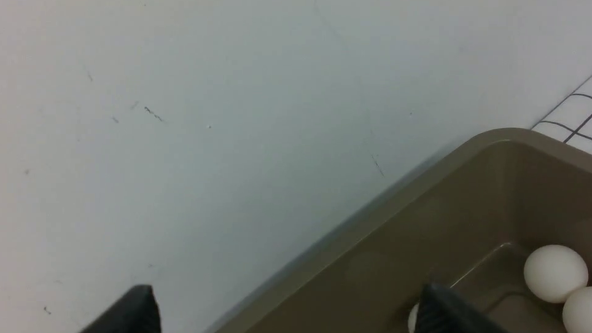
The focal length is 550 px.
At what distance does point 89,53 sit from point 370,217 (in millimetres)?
207

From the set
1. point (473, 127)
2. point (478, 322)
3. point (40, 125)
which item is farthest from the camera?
point (473, 127)

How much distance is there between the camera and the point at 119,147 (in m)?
0.274

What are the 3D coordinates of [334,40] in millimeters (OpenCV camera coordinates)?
(23, -73, 326)

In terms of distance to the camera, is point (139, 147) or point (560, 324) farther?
point (560, 324)

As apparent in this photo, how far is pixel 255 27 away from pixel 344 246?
0.490ft

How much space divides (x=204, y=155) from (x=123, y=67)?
2.75 inches

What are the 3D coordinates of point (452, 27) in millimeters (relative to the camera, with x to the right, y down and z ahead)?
(105, -93, 381)

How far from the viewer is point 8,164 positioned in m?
0.246

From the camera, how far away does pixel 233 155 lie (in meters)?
0.319

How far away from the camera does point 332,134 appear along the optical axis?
0.360 m

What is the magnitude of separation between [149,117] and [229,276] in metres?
0.131

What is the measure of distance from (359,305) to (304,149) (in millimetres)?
114

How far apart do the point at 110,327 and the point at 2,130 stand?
0.179 m

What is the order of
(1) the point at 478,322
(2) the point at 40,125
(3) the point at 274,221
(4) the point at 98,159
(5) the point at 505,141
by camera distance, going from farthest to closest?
(5) the point at 505,141, (3) the point at 274,221, (4) the point at 98,159, (2) the point at 40,125, (1) the point at 478,322

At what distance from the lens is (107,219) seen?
0.288 metres

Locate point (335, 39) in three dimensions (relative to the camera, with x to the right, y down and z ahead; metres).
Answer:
(0.023, -0.074, 0.327)

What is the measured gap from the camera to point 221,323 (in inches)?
14.77

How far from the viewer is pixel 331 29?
0.322 meters

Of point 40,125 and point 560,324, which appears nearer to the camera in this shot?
point 40,125

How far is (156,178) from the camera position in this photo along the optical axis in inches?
11.59

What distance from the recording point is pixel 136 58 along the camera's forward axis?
0.260 meters

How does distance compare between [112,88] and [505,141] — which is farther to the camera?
[505,141]
